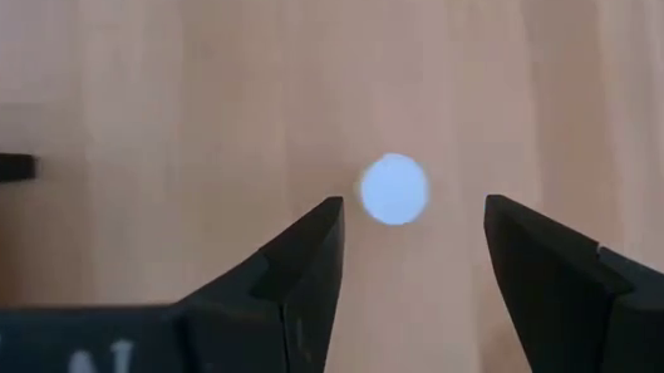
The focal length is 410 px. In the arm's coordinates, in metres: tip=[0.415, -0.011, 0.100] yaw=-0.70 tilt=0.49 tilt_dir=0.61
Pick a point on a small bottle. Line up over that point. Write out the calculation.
Small bottle: pixel (393, 190)
Spot straight below the gripper: (393, 206)
Gap right in the picture: about 0.000 m
Gap up in the picture: about 0.006 m
Picture right, in the arm's axes = (cos(yaw), sin(yaw)) = (cos(-0.70), sin(-0.70)) = (0.765, -0.644)
Picture up, in the arm's axes = (-sin(yaw), cos(yaw)) = (0.644, 0.765)
Move = gap right * picture right + gap up * picture up = 0.000 * (0.765, -0.644) + 0.006 * (0.644, 0.765) = (0.004, 0.005) m
Target = tip + move = (0.415, -0.011) + (0.004, 0.005) = (0.419, -0.006) m
Distance to move = sqrt(0.004^2 + 0.005^2) = 0.006 m
Already lined up (within 0.02 m)? 0.006 < 0.02, so yes
